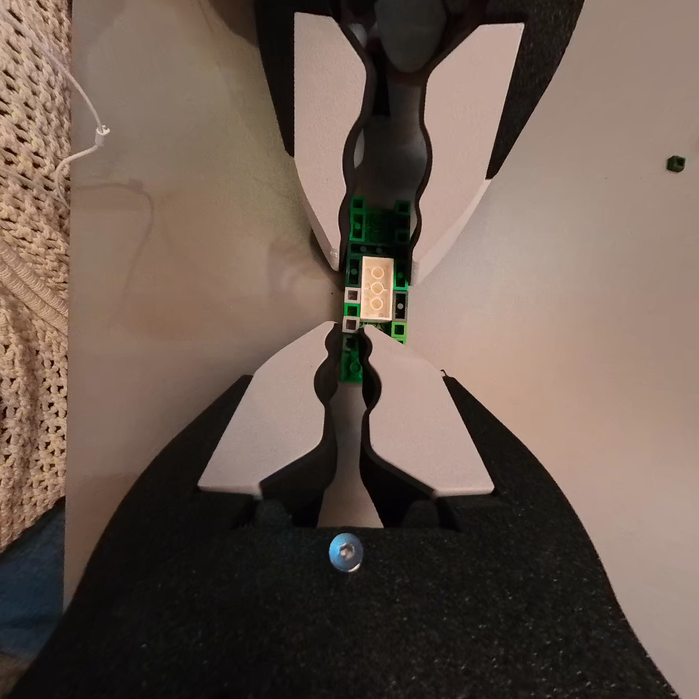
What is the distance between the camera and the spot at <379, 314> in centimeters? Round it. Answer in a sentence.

Seen from the camera, the spot at <379, 314> lies at a depth of 15 centimetres.

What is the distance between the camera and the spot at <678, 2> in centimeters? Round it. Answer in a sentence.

Seen from the camera, the spot at <678, 2> lies at a depth of 19 centimetres.

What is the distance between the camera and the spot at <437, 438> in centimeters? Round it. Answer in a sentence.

Seen from the camera, the spot at <437, 438> lies at a depth of 7 centimetres.

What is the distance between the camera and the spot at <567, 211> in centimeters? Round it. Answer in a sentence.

Seen from the camera, the spot at <567, 211> lies at a depth of 18 centimetres.

